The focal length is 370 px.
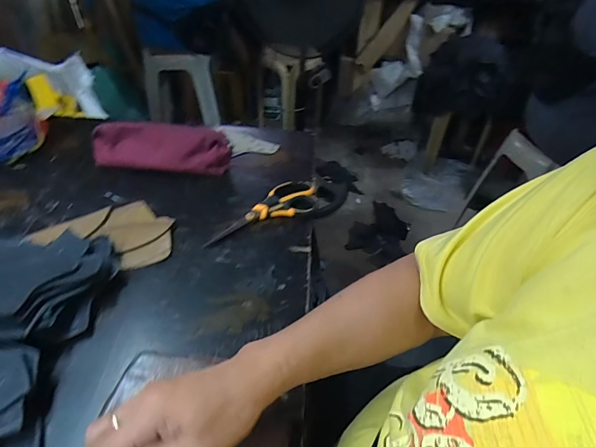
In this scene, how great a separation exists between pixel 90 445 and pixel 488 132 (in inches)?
73.47

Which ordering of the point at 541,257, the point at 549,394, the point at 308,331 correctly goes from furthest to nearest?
the point at 308,331 → the point at 541,257 → the point at 549,394

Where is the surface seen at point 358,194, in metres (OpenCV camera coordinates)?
(0.291, -0.142, 1.807)

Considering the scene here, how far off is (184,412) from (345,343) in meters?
0.139

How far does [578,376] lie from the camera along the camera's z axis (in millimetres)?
175

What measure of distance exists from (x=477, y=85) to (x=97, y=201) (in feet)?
4.503

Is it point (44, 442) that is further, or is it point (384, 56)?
point (384, 56)

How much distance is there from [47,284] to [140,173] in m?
0.275

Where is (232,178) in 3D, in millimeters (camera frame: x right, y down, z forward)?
(-112, -77, 633)

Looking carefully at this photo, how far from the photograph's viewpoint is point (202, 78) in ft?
5.511

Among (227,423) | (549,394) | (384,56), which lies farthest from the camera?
(384,56)

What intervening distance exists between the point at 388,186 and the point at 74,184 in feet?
4.917

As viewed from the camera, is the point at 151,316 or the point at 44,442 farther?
the point at 151,316

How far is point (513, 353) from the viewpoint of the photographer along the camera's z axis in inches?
8.05

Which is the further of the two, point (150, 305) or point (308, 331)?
point (150, 305)

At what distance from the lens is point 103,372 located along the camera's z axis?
38.8 centimetres

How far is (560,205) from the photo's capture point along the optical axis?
8.78 inches

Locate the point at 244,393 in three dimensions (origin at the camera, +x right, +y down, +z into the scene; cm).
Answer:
(-3.9, 12.2, 26.9)

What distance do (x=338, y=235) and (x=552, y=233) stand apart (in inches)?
52.53

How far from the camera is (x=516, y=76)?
54.09 inches

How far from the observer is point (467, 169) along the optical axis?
1815mm

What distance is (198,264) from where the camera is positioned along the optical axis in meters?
0.497

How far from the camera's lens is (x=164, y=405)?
0.821ft
